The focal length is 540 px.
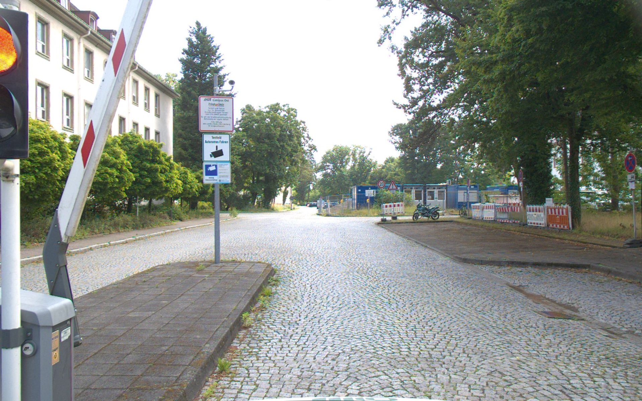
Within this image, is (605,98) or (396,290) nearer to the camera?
(396,290)

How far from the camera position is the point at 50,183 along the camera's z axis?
19.1 m

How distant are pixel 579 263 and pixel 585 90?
645 centimetres

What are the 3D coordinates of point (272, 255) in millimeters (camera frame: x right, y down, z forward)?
(-1541, 1586, 15432)

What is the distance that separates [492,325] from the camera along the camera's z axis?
7.04 m

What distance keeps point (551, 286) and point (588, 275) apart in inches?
62.9

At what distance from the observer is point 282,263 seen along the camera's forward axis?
13.3 m

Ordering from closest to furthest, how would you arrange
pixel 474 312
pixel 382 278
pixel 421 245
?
1. pixel 474 312
2. pixel 382 278
3. pixel 421 245

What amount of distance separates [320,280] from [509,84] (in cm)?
998

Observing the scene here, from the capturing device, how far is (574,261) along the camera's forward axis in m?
13.4

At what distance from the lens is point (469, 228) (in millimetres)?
30056

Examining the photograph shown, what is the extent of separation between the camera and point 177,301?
24.5 ft

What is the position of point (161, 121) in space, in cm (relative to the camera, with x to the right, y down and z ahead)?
(-1579, -686, 5153)

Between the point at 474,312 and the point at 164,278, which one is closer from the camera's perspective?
the point at 474,312

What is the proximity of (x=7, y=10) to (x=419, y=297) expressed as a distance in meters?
7.83

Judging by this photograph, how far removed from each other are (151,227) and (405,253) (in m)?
18.9

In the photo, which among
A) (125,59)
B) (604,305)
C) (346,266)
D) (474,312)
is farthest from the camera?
(346,266)

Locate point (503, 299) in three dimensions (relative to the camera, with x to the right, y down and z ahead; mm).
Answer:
(3100, 1711, 9469)

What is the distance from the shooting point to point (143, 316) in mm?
6486

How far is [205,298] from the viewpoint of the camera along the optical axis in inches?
305

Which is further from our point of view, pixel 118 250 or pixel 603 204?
pixel 603 204

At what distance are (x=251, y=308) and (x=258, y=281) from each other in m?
1.79

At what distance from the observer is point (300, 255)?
1583 cm
